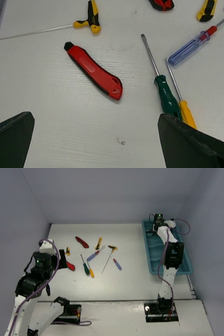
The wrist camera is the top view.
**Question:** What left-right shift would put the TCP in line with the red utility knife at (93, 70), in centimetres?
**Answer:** Left by 1.6 cm

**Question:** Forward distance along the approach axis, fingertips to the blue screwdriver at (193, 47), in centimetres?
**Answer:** 27.4 cm

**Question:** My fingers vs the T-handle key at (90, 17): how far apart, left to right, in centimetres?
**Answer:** Left by 2.5 cm

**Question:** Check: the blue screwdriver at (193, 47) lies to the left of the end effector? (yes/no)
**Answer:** No

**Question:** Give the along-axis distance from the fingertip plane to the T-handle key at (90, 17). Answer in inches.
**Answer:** 13.2 in

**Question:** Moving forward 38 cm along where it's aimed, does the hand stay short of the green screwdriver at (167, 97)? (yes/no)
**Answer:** No

